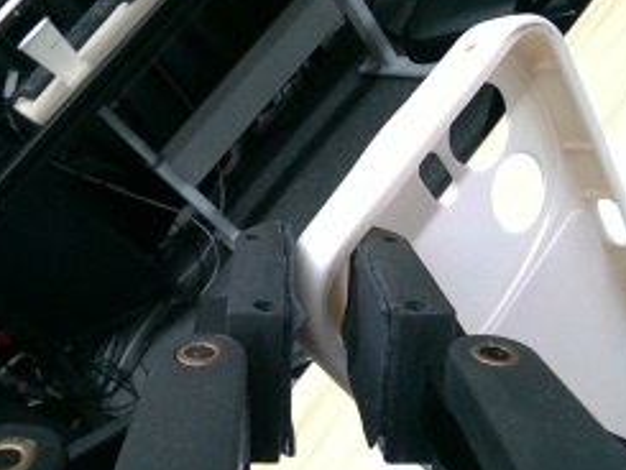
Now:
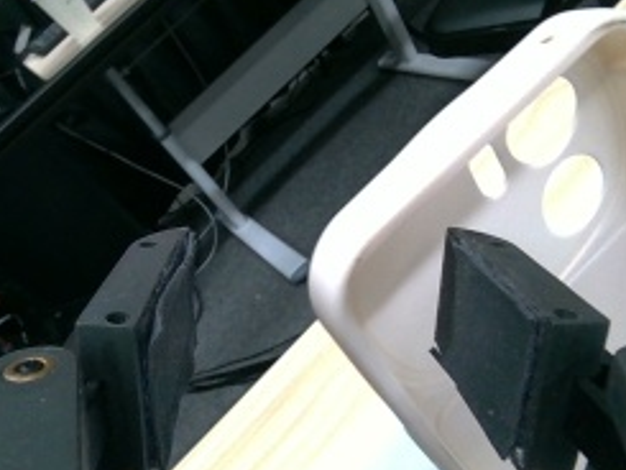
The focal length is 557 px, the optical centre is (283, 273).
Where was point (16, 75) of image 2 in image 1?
[8, 120]
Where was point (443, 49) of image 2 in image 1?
[420, 52]
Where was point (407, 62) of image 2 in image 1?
[388, 66]
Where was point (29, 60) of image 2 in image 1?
[19, 103]
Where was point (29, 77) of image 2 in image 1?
[21, 121]
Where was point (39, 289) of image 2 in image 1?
[49, 325]
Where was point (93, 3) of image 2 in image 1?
[76, 44]
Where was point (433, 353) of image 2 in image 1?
hidden
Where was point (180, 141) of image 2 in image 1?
[173, 167]
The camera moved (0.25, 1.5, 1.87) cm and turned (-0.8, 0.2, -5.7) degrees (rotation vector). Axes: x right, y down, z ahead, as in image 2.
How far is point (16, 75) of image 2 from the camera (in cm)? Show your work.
Match in image 1: (8, 120)
Lens distortion: small
Corrected for the turn = (8, 120) rotated by (0.8, -0.2, 5.7) degrees = (21, 84)
Parallax in y = 84 - 75 = 9 px, too small to triangulate
Depth by eye ≈ 129.8 cm
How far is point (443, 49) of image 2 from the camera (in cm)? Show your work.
Match in image 1: (420, 52)
Lens distortion: small
Corrected for the turn = (420, 52) rotated by (0.8, -0.2, 5.7) degrees = (440, 58)
Parallax in y = 58 - 49 = 9 px, too small to triangulate
Depth by eye ≈ 96.0 cm
